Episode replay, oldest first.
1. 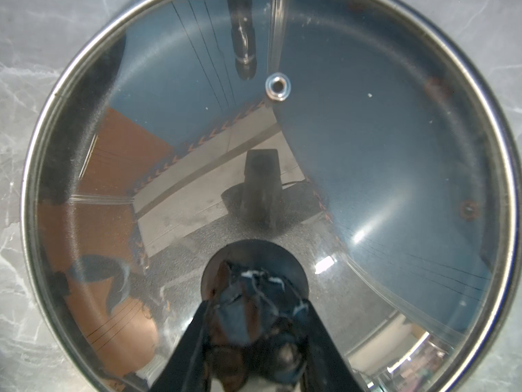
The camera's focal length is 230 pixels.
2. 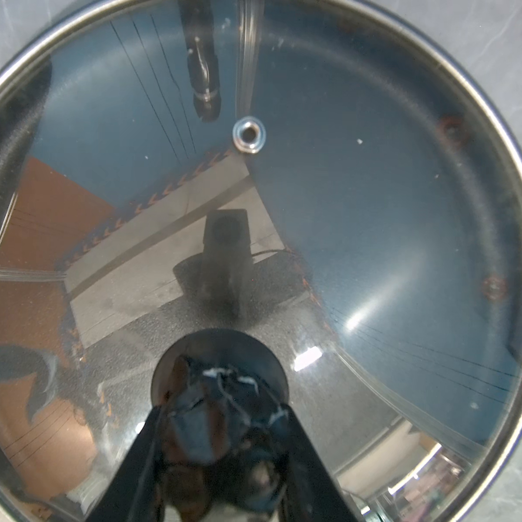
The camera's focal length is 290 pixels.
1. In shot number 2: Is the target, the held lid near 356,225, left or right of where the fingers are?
right
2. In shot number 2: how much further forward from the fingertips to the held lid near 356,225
5.1 centimetres
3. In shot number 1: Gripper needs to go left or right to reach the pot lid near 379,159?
right
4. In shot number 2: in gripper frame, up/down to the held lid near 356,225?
4.4 centimetres up
